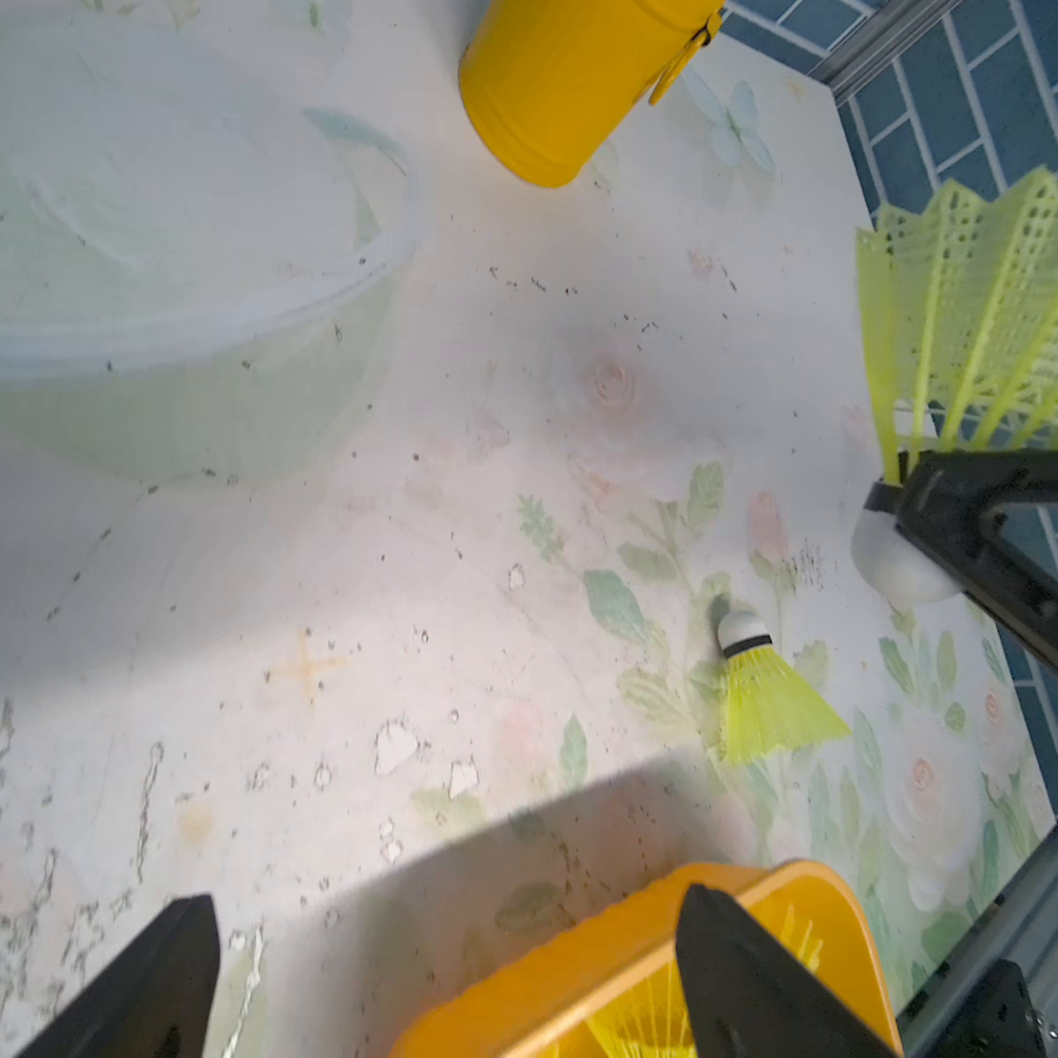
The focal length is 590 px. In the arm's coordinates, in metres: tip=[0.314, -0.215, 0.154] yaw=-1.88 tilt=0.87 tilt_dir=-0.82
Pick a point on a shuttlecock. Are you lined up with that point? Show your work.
Shuttlecock: pixel (774, 718)
Spot straight below the gripper: (249, 807)
Error right in the picture ≈ 0.258 m
Error up in the picture ≈ 0.030 m
Picture right, in the arm's axes = (cos(yaw), sin(yaw)) = (cos(-1.88), sin(-1.88)) = (-0.304, -0.953)
Picture up, in the arm's axes = (-sin(yaw), cos(yaw)) = (0.953, -0.304)
Move = error right × picture right + error up × picture up = 0.258 × (-0.304, -0.953) + 0.030 × (0.953, -0.304) = (-0.050, -0.255) m
New position = tip + move = (0.314, -0.215) + (-0.050, -0.255) = (0.264, -0.470) m
Length of the move = √((-0.050)² + (-0.255)²) = 0.260 m
Lined up (within 0.02 m)? 0.260 ≥ 0.02, so no
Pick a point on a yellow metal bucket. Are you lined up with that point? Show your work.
Yellow metal bucket: pixel (562, 63)
Spot straight below the gripper: (249, 807)
Error right in the picture ≈ 0.110 m
Error up in the picture ≈ 0.324 m
Picture right, in the arm's axes = (cos(yaw), sin(yaw)) = (cos(-1.88), sin(-1.88)) = (-0.304, -0.953)
Picture up, in the arm's axes = (-sin(yaw), cos(yaw)) = (0.953, -0.304)
Move = error right × picture right + error up × picture up = 0.110 × (-0.304, -0.953) + 0.324 × (0.953, -0.304) = (0.275, -0.203) m
New position = tip + move = (0.314, -0.215) + (0.275, -0.203) = (0.589, -0.418) m
Length of the move = √(0.275² + (-0.203)²) = 0.342 m
Lined up (within 0.02 m)? 0.342 ≥ 0.02, so no
